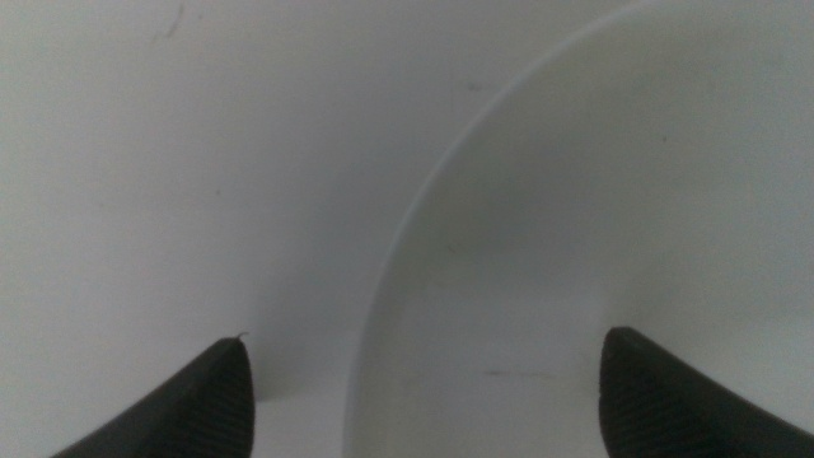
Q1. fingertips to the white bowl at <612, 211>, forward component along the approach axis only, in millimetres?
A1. 39

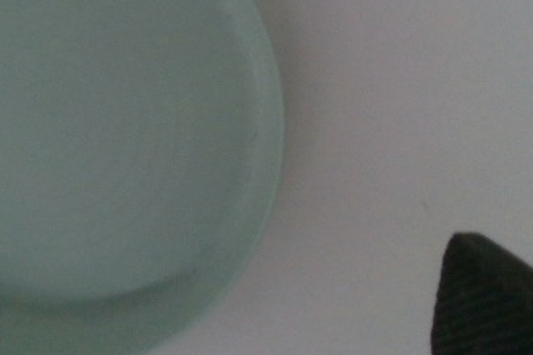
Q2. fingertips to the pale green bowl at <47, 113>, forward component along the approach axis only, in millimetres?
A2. 176

